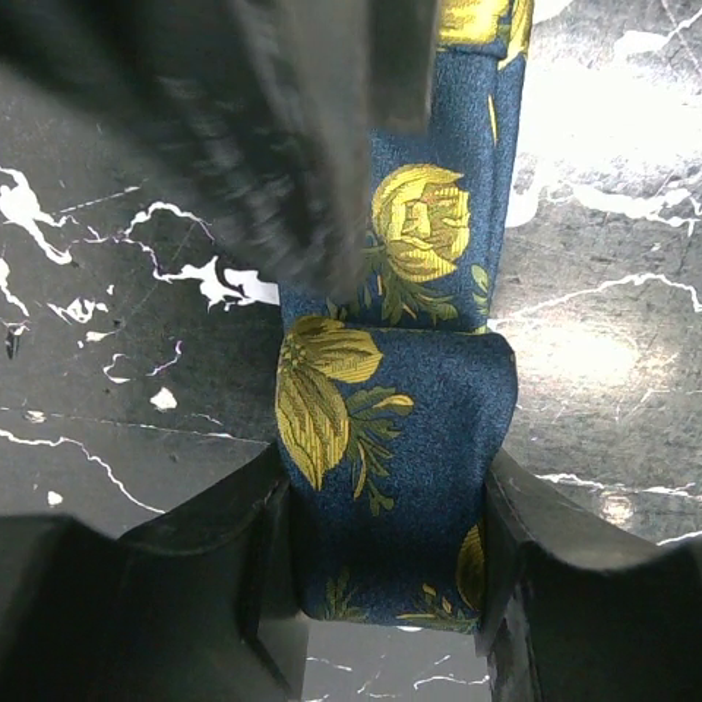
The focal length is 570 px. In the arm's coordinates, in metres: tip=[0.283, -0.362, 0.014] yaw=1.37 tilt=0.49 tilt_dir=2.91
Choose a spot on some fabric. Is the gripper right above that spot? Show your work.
Fabric: pixel (398, 386)
Going straight down, the gripper lands at: (395, 430)
Error right in the picture ≈ 0.000 m
Error up in the picture ≈ 0.030 m
Picture right, in the arm's axes = (cos(yaw), sin(yaw)) = (cos(1.37), sin(1.37)) = (0.199, 0.980)
Picture up, in the arm's axes = (-sin(yaw), cos(yaw)) = (-0.980, 0.199)
Move = error right * picture right + error up * picture up = 0.000 * (0.199, 0.980) + 0.030 * (-0.980, 0.199) = (-0.029, 0.006) m
Target = tip + move = (0.283, -0.362) + (-0.029, 0.006) = (0.254, -0.356) m
Distance to move = sqrt((-0.029)^2 + 0.006^2) = 0.030 m
Lined up (within 0.02 m)? 0.030 >= 0.02, so no
